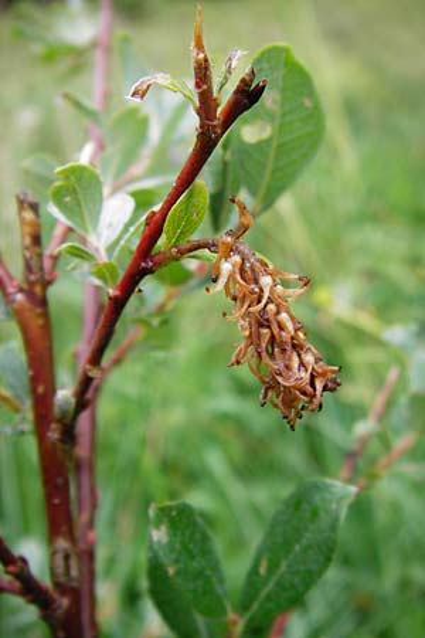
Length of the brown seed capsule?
approximately 2.5 centimetres
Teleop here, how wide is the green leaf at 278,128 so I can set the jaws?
approximately 1.2 centimetres
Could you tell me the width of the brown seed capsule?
approximately 1.2 centimetres
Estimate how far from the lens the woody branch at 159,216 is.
approximately 14.1 centimetres
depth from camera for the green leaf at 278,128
approximately 17.7 centimetres
